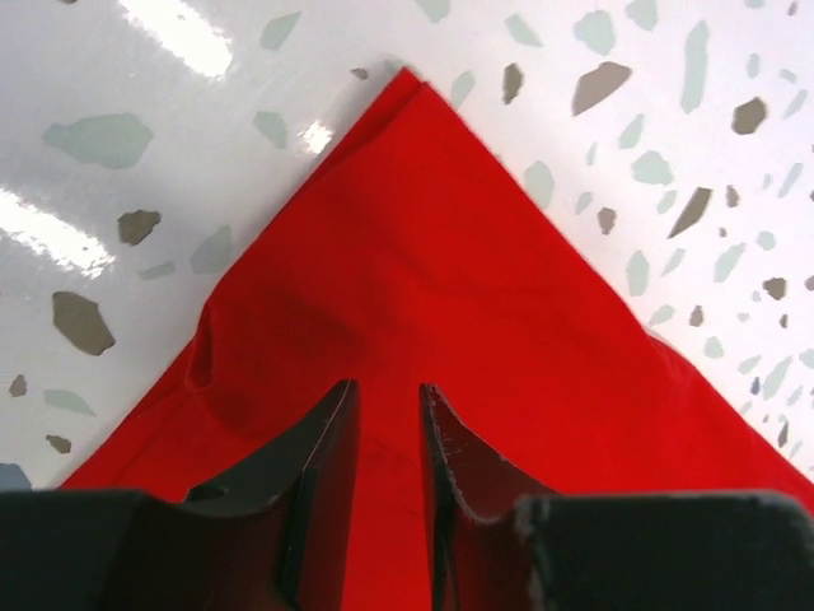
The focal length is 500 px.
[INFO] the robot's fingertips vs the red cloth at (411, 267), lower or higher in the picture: lower
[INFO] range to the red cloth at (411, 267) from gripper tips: 0.045 metres
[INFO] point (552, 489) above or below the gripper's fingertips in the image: below
